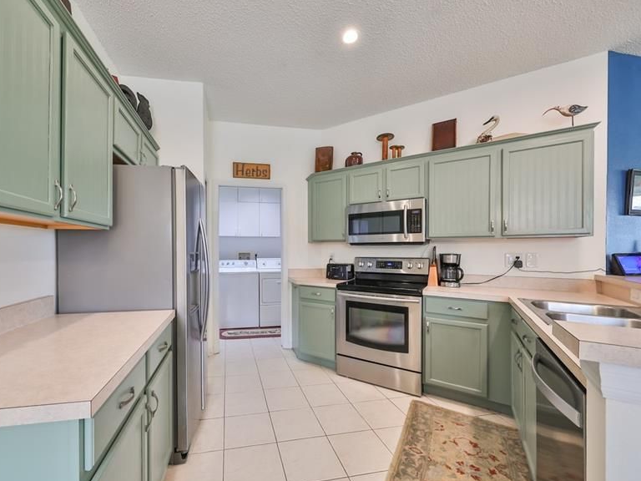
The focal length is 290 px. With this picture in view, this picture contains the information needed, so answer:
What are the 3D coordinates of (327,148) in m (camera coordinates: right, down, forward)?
(0.03, -1.09, 3.49)

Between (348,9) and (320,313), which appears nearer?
(348,9)

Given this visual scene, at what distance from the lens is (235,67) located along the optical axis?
2.31 meters

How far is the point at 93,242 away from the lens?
1400 millimetres

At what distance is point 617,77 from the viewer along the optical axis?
2532mm

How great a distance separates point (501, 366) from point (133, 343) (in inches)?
94.3

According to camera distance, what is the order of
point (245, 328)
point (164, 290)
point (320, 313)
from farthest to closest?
point (245, 328) > point (320, 313) > point (164, 290)

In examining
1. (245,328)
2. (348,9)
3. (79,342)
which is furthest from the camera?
(245,328)

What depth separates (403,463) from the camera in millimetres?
1722

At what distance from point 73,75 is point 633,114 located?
3637 millimetres

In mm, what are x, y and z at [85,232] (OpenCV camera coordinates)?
(-1282, -42, 1390)

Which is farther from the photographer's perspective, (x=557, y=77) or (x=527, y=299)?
(x=557, y=77)

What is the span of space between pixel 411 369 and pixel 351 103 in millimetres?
2583

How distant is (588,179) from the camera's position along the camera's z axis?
2.35m

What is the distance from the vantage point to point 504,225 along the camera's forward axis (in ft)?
8.48

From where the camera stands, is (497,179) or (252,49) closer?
(252,49)

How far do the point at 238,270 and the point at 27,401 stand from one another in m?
3.73

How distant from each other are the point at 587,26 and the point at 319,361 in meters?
3.32

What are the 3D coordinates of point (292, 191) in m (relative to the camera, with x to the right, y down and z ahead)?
(-0.39, -0.60, 3.54)

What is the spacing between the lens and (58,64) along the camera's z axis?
93 centimetres

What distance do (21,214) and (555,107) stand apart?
3.48 meters

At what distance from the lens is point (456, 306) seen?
7.87 feet

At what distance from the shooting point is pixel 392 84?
2.78 metres
